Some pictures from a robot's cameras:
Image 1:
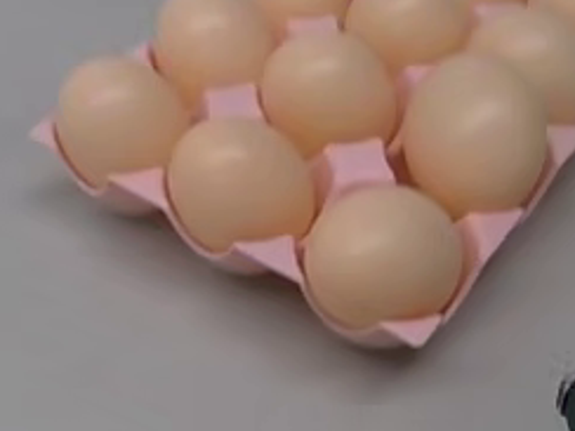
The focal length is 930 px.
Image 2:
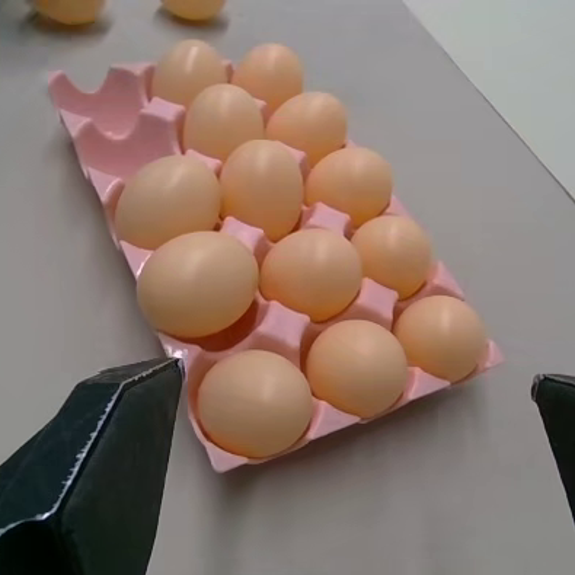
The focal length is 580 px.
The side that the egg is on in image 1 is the right.
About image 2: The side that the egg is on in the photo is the left.
